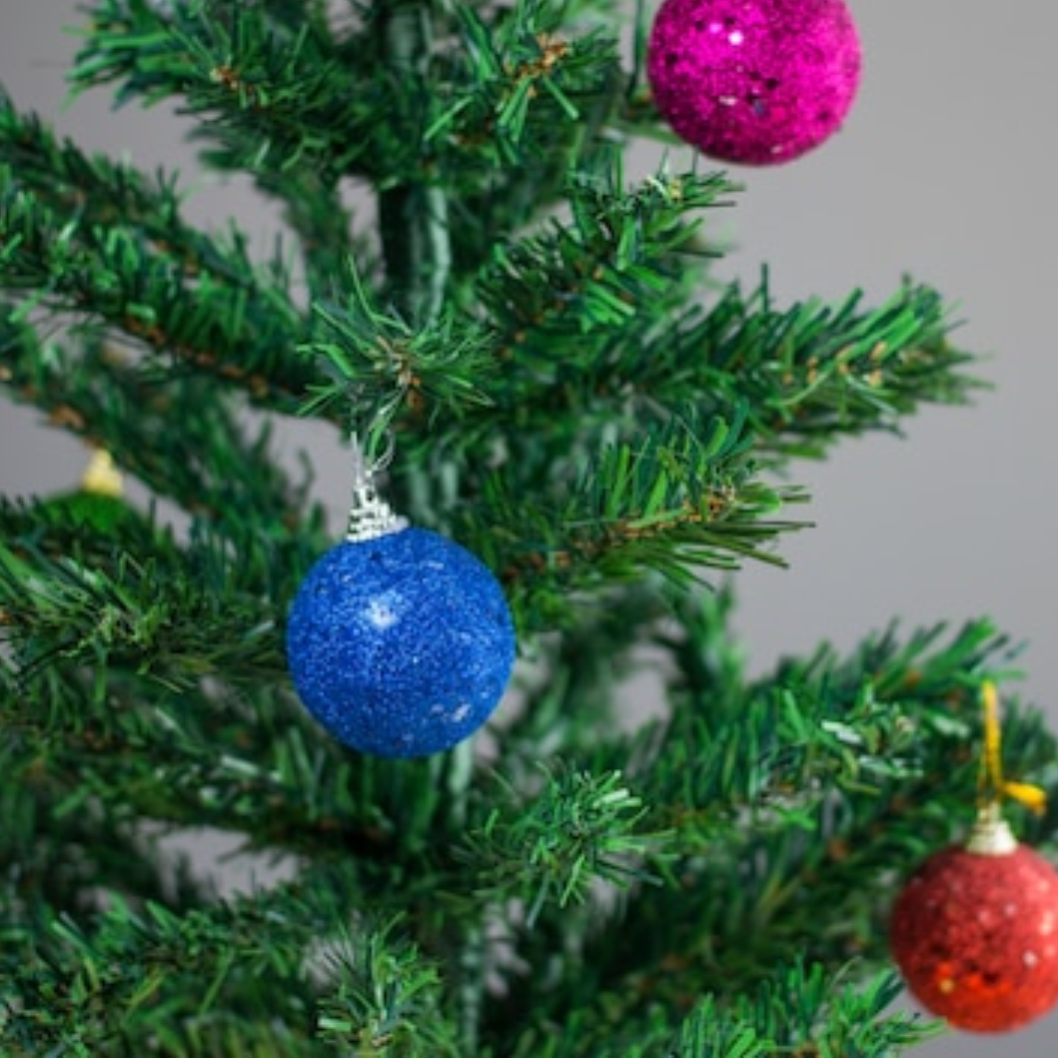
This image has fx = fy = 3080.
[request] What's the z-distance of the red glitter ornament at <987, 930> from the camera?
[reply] 62 cm
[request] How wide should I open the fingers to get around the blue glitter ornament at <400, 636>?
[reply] 4 cm
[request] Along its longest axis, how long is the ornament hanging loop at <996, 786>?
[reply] 4 cm
